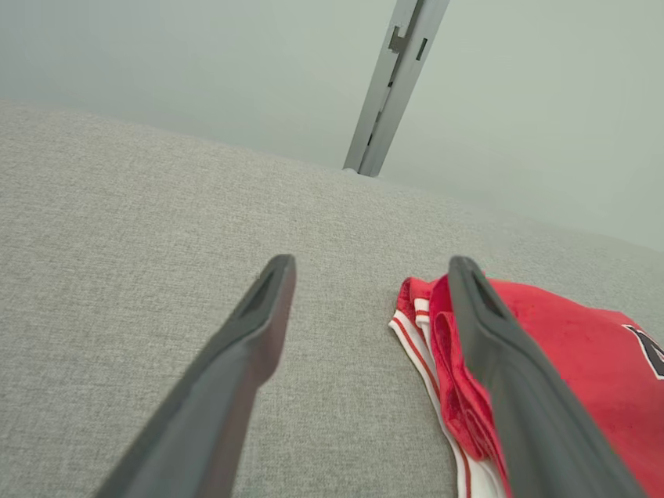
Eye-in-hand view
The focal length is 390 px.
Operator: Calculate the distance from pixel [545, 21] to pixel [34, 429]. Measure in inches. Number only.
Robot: 32.2
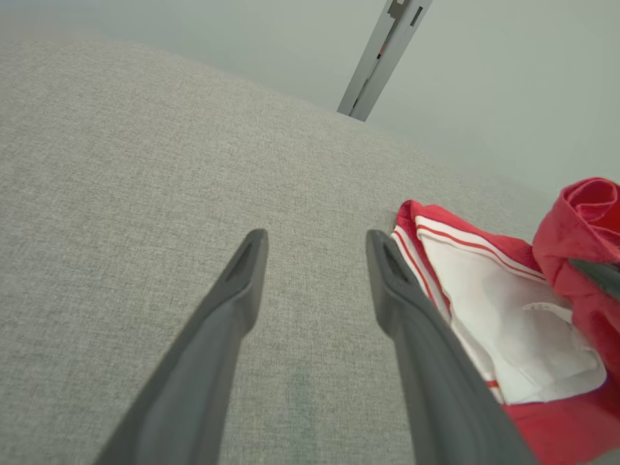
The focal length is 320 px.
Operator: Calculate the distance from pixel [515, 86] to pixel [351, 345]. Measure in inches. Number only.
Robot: 31.0
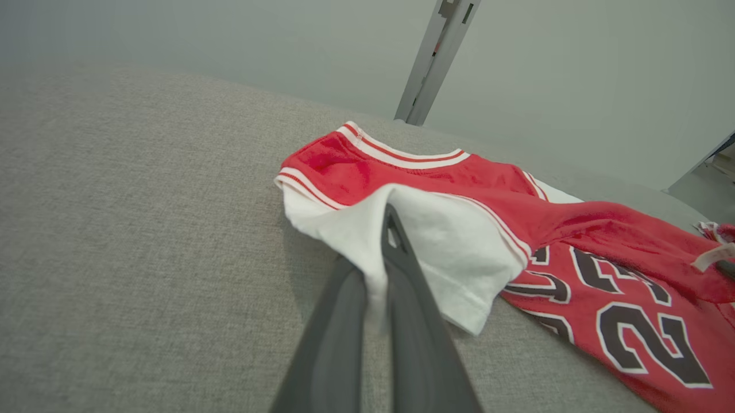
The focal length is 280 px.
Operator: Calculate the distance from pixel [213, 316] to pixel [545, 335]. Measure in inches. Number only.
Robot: 7.4
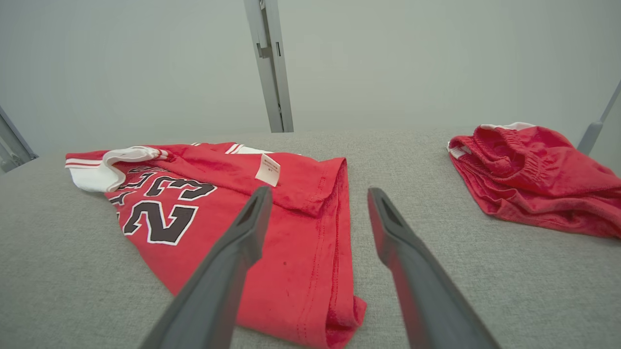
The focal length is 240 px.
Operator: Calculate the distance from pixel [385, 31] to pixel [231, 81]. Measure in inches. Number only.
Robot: 17.5
